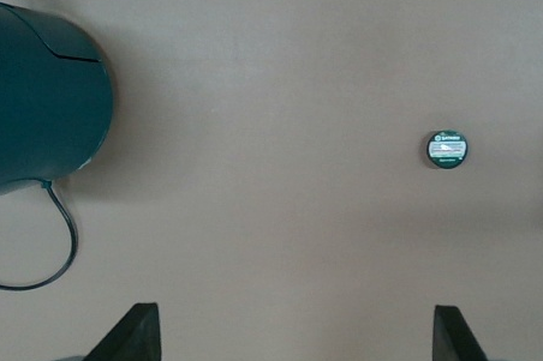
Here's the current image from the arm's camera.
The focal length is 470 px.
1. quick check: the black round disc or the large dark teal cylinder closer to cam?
large dark teal cylinder
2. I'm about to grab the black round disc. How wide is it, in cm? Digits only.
5.5
